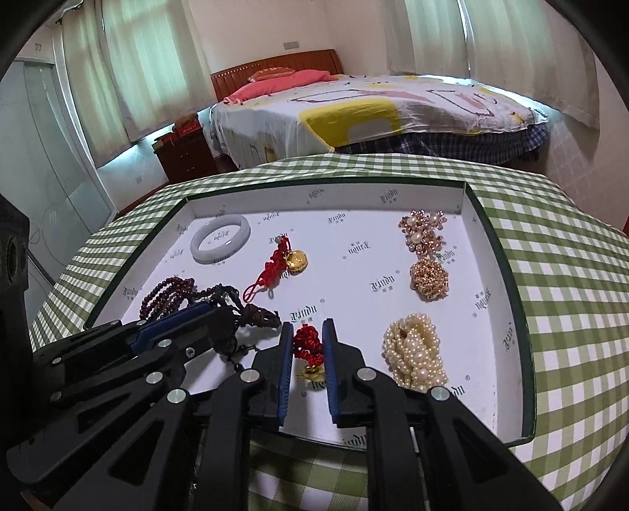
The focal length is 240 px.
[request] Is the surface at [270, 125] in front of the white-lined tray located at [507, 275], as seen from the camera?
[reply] nope
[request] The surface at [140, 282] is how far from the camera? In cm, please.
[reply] 22.3 cm
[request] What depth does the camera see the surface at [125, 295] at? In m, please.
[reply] 0.203 m
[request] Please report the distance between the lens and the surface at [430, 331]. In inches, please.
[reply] 4.4 in
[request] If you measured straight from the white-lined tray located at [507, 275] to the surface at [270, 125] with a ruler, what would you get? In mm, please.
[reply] 551 mm
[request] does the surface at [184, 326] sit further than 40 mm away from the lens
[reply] yep
